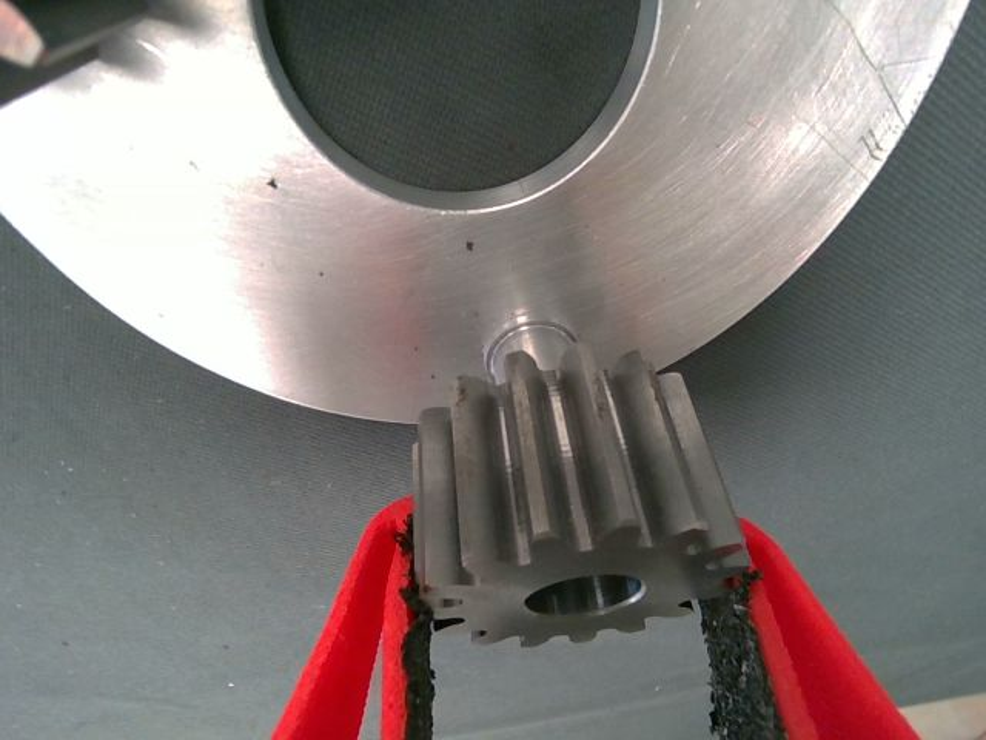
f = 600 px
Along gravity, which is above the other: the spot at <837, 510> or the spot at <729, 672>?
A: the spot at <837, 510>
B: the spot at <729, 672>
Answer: B
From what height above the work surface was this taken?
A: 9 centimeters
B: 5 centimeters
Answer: A
